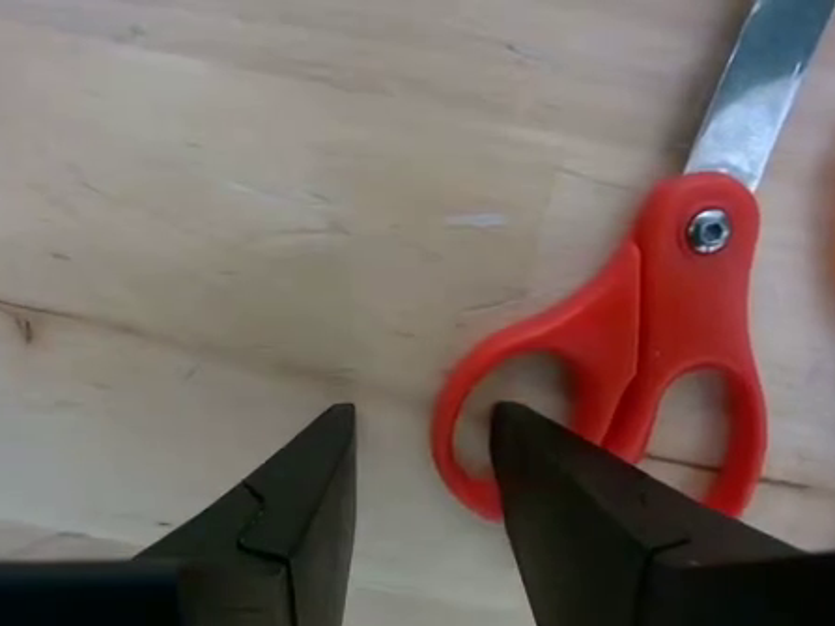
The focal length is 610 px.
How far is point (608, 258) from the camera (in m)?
0.11
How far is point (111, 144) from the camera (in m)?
0.10
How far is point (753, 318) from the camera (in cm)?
11.0
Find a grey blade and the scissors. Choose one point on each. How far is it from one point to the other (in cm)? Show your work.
Grey blade: pixel (768, 47), depth ≈ 9.1 cm
Scissors: pixel (649, 326), depth ≈ 10.3 cm
Difference across the image ≈ 4.4 cm
Depth difference = 10.3 - 9.1 = 1.2 cm
Distance = √(difference across the image² + depth difference²) = √(4.4² + 1.2²) = 4.6 cm
